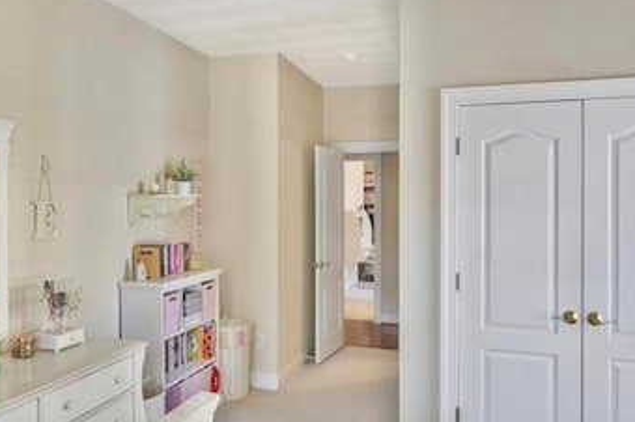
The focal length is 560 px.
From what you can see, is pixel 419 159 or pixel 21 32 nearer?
pixel 21 32

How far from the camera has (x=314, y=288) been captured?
5324mm

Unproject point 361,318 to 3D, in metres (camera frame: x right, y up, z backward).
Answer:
(0.57, -1.45, -7.60)

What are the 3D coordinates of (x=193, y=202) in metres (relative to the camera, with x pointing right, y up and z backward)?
(-0.95, 0.06, -4.13)

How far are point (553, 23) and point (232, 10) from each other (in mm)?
1832

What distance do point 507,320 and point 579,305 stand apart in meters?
0.36

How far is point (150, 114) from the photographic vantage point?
12.1 ft

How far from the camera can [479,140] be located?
9.97 feet

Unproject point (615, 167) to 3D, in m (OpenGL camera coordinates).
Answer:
(1.46, 0.22, -2.88)

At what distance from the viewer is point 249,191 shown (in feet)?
14.8

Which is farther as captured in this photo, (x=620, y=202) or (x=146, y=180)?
(x=146, y=180)

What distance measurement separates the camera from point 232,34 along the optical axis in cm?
395

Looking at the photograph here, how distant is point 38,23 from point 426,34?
206 centimetres

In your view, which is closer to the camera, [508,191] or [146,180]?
[508,191]

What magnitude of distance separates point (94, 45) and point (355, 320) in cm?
527

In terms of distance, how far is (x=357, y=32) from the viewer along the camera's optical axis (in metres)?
4.00

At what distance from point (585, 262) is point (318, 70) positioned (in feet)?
9.75

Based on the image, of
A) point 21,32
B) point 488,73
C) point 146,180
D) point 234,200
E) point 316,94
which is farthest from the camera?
point 316,94

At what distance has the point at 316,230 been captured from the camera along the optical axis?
528 cm

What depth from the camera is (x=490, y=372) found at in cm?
304

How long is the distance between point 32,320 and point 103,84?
1.41m

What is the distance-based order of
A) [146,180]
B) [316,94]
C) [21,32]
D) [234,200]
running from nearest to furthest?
1. [21,32]
2. [146,180]
3. [234,200]
4. [316,94]

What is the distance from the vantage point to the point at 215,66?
4553 mm
